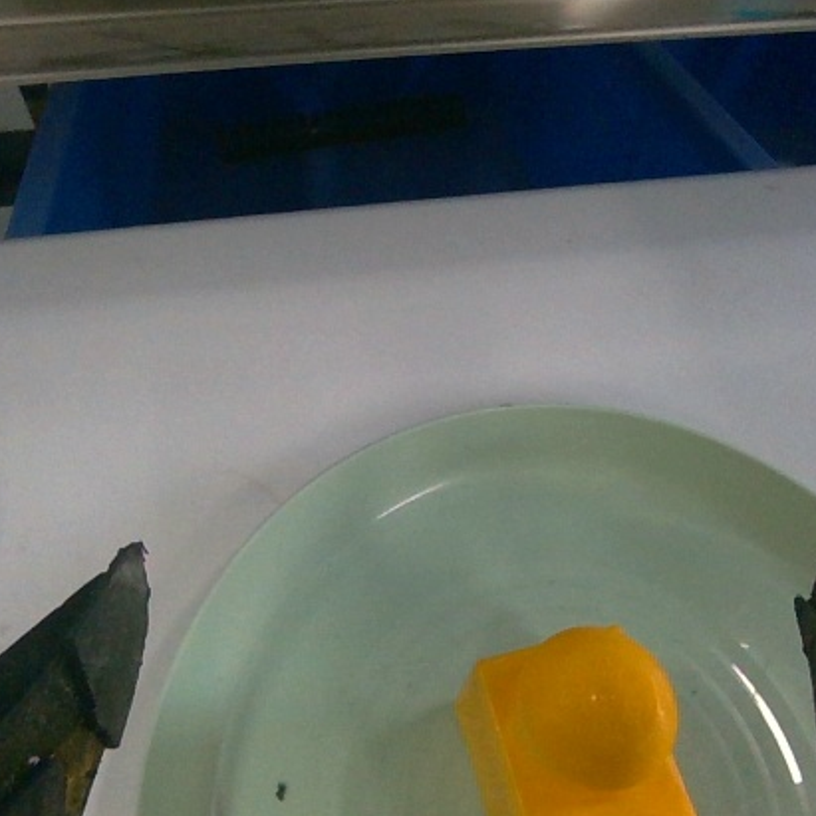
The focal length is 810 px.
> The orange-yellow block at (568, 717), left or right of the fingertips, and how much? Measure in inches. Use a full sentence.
The TCP must translate sideways to align with the orange-yellow block at (568, 717), by 0.7 in right.
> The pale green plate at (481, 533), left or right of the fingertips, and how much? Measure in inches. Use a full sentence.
The TCP must translate sideways to align with the pale green plate at (481, 533), by 0.5 in right.
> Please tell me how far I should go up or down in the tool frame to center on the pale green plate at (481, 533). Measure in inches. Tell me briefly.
The gripper should go 2.3 in down.
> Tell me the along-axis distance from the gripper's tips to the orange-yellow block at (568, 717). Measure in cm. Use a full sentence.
Depth-wise, along the approach, the orange-yellow block at (568, 717) lies in front of the fingers by 1.4 cm.
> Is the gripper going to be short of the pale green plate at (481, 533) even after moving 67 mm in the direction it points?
Yes
